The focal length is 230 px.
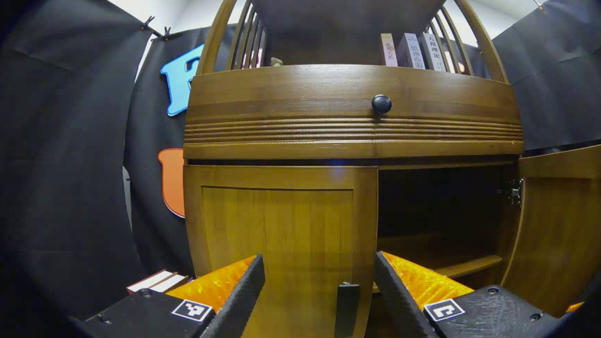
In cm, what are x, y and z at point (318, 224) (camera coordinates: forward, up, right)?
(26.7, -7.8, 2.1)

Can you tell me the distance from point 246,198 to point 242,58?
0.41m

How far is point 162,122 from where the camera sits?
2.429 feet

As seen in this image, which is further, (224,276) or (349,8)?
(349,8)

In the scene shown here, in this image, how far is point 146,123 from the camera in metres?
0.73

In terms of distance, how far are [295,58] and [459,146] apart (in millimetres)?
614

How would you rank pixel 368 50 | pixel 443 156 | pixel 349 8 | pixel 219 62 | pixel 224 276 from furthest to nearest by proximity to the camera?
pixel 219 62 > pixel 368 50 > pixel 349 8 > pixel 443 156 > pixel 224 276

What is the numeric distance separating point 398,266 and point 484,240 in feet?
1.26

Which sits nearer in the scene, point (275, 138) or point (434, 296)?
point (434, 296)

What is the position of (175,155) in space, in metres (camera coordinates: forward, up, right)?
(0.726, 0.049, -0.461)

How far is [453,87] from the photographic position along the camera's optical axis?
0.807 feet

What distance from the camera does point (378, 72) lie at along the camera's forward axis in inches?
10.18

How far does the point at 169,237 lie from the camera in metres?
0.73

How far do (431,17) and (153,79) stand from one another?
1115 millimetres

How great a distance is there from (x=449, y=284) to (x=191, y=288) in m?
0.14

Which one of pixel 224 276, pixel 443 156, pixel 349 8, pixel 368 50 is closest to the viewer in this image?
pixel 224 276

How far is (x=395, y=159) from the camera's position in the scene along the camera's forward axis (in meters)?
0.26

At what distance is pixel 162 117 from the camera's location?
74.2cm

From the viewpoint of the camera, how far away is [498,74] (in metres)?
0.25

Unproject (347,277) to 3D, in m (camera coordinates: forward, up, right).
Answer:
(0.265, -0.169, 0.059)

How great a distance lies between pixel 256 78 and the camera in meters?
0.28

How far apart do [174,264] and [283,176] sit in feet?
2.71
